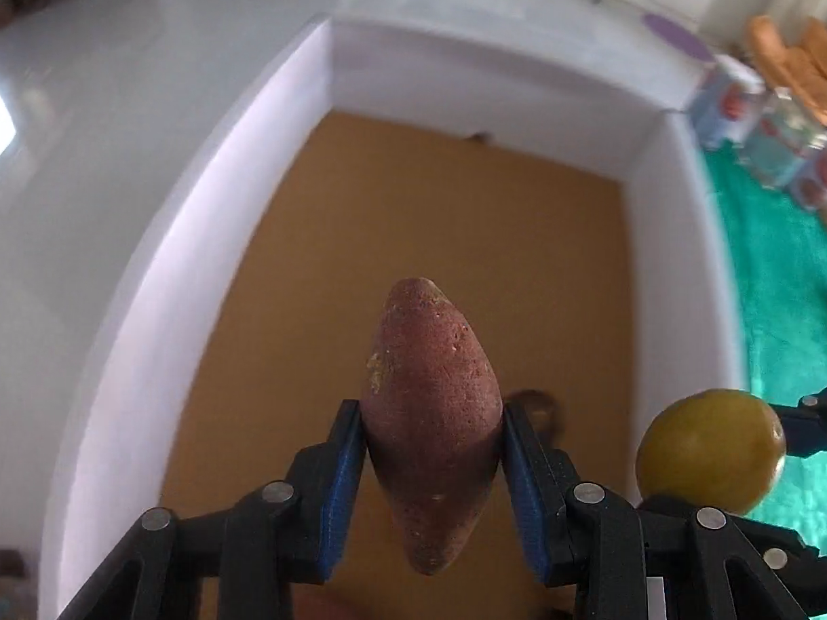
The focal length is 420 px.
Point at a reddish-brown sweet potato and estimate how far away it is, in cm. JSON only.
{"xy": [429, 405], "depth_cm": 10.0}
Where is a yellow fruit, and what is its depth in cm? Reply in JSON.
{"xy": [723, 430], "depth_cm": 9.9}
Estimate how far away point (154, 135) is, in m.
1.009
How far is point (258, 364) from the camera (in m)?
0.238
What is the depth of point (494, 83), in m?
0.295
